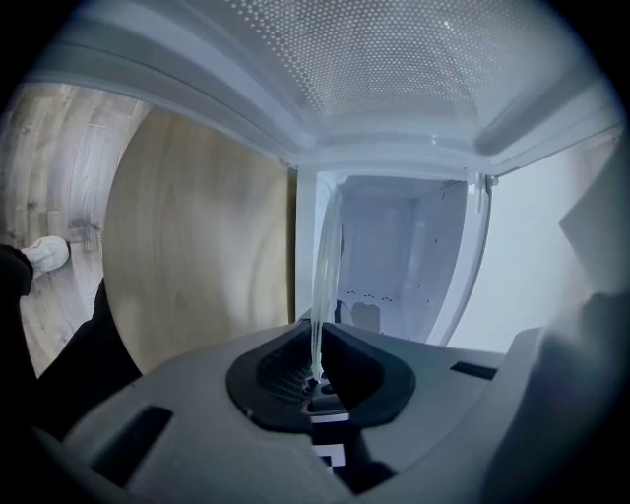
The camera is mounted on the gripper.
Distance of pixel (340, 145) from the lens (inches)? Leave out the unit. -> 4.8
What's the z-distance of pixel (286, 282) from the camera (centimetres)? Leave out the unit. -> 23.5
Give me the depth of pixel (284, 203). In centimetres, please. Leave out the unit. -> 19.9
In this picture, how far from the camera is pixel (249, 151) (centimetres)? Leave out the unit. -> 12.4
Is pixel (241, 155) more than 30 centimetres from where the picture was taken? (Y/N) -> N.
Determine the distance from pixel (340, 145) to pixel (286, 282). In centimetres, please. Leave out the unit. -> 20.0
